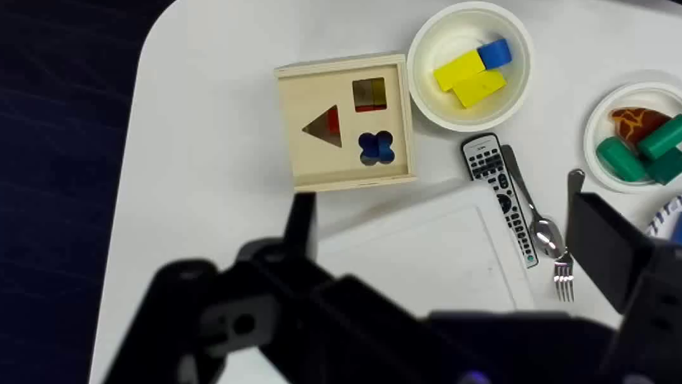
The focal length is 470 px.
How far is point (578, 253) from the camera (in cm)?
15.4
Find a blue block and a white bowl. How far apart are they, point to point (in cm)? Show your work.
Blue block: at (495, 54), depth ≈ 58.8 cm
White bowl: at (473, 23), depth ≈ 58.8 cm
Difference across the image ≈ 4.9 cm
Depth difference = 58.8 − 58.8 = 0.0 cm
Straight-line distance = √(difference across the image² + depth difference²) = √(4.9² + 0.0²) = 4.9 cm
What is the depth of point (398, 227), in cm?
59.6
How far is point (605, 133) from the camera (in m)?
0.618
